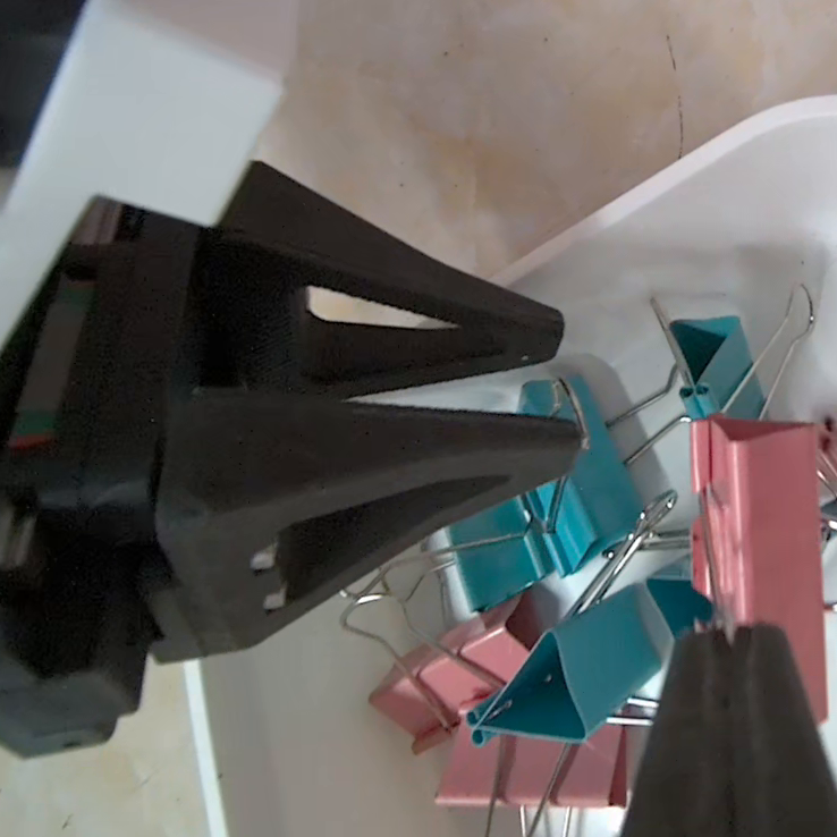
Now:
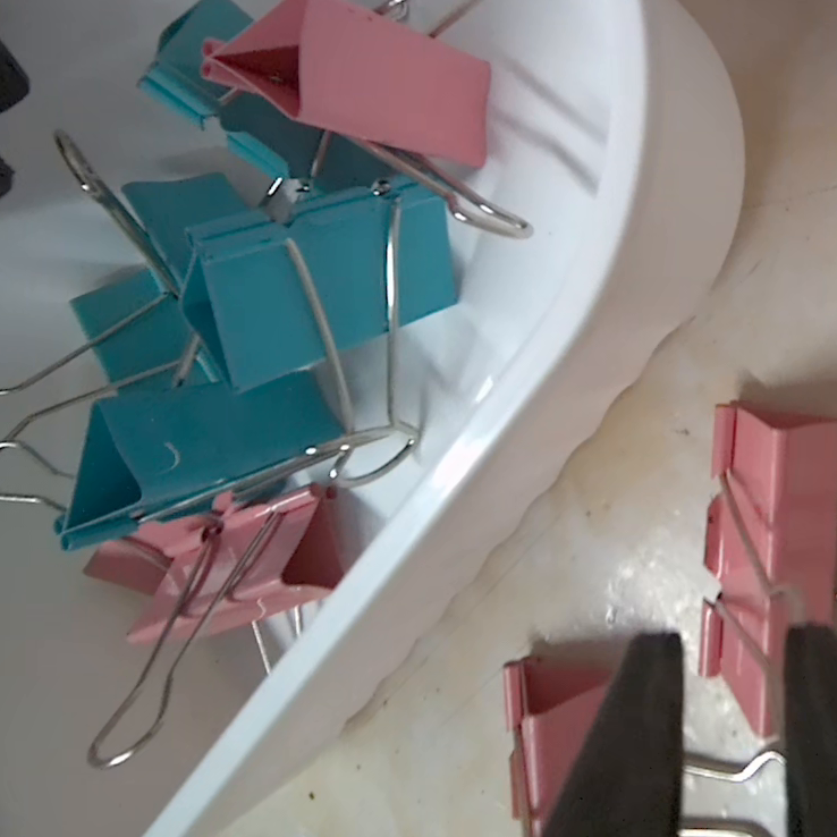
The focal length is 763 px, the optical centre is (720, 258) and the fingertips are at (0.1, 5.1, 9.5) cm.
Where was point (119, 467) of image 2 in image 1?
[564, 702]
